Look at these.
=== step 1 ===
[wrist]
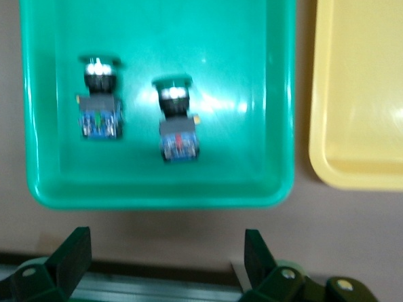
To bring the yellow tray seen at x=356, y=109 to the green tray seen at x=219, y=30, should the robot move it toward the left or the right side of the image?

left

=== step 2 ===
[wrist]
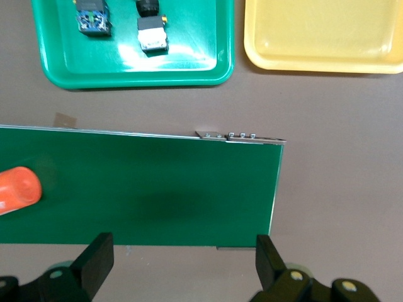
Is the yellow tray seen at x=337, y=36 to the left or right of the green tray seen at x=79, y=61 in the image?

right

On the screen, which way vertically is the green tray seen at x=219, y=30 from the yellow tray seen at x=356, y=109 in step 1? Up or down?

up

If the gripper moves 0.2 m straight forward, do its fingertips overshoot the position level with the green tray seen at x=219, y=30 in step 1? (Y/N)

Y.

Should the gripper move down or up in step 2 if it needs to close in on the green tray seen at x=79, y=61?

up

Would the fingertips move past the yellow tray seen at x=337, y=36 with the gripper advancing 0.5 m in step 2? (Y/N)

Y.

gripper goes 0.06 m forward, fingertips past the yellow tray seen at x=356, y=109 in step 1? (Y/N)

N.

